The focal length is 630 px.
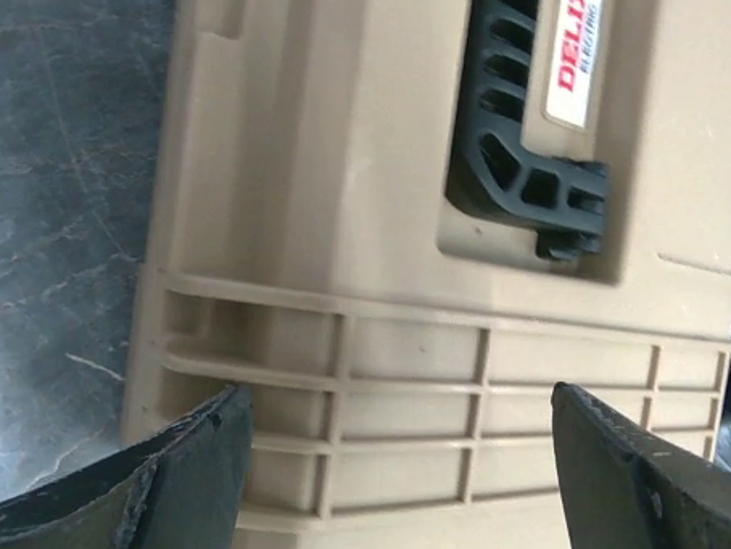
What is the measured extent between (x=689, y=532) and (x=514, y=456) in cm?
12.0

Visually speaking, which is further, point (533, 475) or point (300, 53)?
point (533, 475)

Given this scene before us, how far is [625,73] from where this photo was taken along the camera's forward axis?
0.720ft

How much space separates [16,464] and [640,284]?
303 mm

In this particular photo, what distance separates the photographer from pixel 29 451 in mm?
320

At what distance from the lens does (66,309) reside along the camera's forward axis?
0.327 meters

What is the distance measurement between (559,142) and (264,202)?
109mm

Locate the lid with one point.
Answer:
(448, 253)

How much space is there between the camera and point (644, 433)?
0.106 metres

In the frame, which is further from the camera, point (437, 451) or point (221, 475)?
point (437, 451)

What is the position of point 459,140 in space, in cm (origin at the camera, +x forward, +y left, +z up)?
(17.7, -2.6, 3.7)

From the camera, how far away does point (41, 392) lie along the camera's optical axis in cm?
32.2

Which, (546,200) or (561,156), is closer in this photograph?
(546,200)

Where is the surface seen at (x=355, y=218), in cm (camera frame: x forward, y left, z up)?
(15.6, 0.2, 1.4)

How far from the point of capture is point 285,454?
0.152 meters

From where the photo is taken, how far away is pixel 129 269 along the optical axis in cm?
34.1

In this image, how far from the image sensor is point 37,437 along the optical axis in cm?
32.2

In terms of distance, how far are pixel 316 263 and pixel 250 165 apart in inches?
1.34
